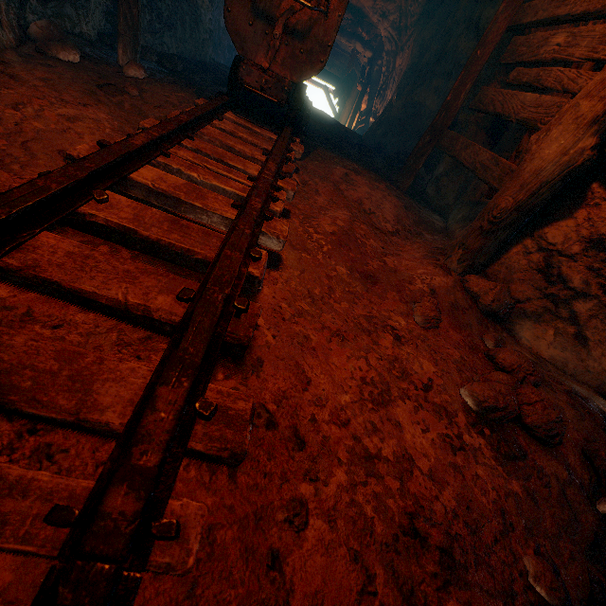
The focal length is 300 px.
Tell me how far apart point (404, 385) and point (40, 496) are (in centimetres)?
137

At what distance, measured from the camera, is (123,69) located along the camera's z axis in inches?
138

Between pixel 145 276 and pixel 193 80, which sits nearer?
pixel 145 276

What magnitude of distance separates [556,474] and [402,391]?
80cm

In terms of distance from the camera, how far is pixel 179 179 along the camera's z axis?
1.74 metres

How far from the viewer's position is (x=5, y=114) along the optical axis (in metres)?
1.85

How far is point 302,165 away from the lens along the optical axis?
12.8ft

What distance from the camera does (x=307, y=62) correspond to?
2.88 meters

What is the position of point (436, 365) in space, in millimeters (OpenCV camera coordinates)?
(751, 350, 1710)

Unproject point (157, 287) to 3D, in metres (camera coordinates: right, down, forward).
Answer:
(-0.53, -0.06, 1.11)

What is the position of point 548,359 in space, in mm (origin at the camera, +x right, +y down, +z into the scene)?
(1899, 435, 2342)

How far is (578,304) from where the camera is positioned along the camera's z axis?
2.21m

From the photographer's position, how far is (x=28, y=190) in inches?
42.1

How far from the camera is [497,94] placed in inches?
131

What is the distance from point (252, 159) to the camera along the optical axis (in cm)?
257

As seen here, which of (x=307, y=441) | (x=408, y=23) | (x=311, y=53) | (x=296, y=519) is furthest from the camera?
(x=408, y=23)

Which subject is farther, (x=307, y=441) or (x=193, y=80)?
(x=193, y=80)

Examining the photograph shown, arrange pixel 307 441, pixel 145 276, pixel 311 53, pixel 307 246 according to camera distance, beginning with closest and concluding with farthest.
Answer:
pixel 307 441 < pixel 145 276 < pixel 307 246 < pixel 311 53

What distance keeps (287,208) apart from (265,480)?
2272mm

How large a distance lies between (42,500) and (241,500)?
42 cm

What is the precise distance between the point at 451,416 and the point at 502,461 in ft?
0.87

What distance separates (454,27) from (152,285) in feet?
26.7

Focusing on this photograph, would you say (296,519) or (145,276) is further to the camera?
(145,276)
